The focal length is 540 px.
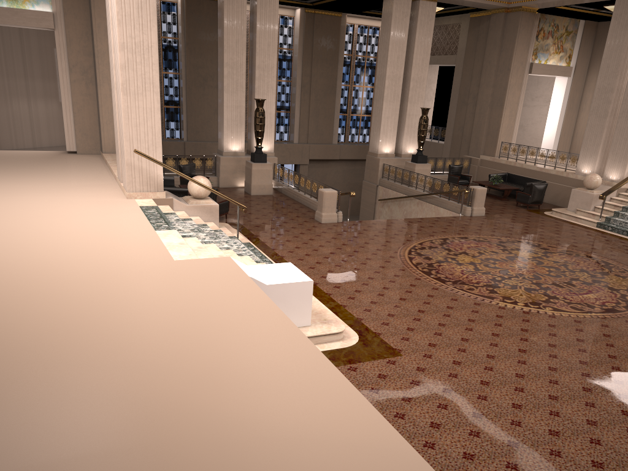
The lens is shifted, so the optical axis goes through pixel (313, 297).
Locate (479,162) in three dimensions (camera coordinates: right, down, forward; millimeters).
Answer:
(6575, -5359, 21496)

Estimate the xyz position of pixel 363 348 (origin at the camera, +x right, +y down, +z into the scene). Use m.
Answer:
(0.67, 0.68, 7.29)

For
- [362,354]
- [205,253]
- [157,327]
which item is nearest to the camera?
[157,327]

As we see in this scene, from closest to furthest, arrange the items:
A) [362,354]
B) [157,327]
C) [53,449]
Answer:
[53,449] → [157,327] → [362,354]

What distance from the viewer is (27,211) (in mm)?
9124

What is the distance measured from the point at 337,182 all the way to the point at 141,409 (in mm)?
24416

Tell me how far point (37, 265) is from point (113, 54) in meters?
5.77

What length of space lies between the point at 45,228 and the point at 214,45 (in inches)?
668

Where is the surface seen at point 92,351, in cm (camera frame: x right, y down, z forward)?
(-193, 47, 472)

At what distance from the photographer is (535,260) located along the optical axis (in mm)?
11863

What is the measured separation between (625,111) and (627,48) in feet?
5.93

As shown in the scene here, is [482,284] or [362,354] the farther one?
[482,284]

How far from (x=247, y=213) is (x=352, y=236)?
3169 mm

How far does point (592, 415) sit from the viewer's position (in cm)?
607

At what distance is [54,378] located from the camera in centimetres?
427

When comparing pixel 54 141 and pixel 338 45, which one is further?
pixel 338 45

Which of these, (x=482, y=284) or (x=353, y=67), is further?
(x=353, y=67)

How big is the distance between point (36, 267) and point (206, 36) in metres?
18.7

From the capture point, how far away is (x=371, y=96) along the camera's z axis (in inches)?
1054

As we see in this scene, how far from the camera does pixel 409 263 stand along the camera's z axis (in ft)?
36.3

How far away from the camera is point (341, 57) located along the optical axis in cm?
2485

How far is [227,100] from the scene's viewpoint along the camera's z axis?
1690 centimetres

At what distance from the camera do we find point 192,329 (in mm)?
5258
